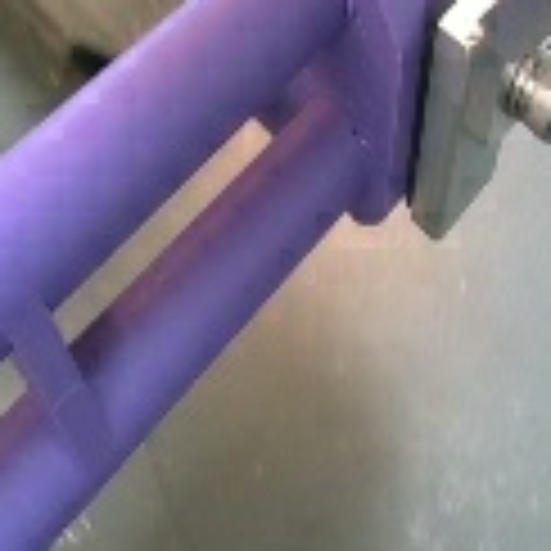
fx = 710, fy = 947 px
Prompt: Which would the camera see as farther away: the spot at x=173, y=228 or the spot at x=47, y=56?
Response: The spot at x=47, y=56.

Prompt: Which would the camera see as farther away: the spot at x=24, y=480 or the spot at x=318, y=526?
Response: The spot at x=318, y=526.

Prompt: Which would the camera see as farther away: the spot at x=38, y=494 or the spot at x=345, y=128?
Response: The spot at x=345, y=128.

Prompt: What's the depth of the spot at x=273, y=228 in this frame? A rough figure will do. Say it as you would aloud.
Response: Twelve centimetres.

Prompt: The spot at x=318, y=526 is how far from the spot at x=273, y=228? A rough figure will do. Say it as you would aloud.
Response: Nine centimetres.

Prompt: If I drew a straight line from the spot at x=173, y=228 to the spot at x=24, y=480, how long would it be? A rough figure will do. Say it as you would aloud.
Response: Thirteen centimetres.

